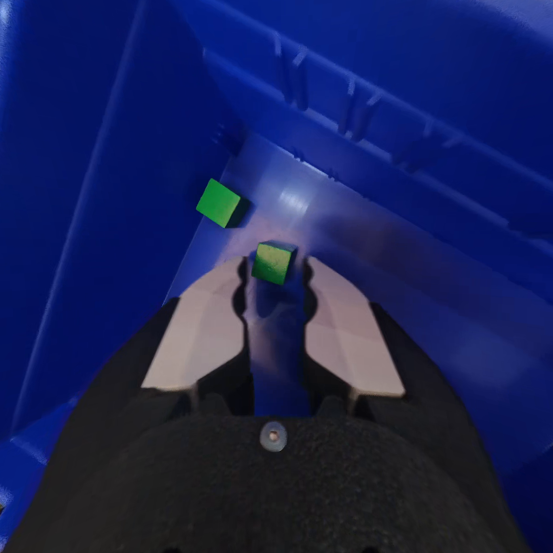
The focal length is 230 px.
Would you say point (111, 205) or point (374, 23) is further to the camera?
point (111, 205)

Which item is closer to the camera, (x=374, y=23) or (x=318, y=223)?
(x=374, y=23)

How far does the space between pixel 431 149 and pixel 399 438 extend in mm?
78

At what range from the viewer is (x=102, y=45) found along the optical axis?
64 millimetres

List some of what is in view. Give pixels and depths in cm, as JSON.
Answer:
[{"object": "blue box", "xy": [98, 167], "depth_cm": 8.2}, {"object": "green cube", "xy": [270, 263], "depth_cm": 12.9}]

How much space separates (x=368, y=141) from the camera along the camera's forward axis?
8.4cm

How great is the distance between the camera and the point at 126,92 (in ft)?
0.248

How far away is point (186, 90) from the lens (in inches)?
3.65

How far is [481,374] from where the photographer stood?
0.141 meters

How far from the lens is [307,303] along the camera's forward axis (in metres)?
0.105

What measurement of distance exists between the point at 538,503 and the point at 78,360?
27.4cm

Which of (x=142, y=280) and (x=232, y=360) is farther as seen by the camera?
(x=142, y=280)

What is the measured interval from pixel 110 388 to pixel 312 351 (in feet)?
0.186

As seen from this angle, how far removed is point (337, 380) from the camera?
65mm

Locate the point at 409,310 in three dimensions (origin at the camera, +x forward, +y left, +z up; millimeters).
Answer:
(142, -81, -21)

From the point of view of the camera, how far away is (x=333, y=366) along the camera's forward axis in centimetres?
6.8

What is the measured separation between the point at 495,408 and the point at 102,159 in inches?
9.44

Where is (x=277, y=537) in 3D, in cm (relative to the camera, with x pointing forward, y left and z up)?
(3.7, 0.0, -4.2)
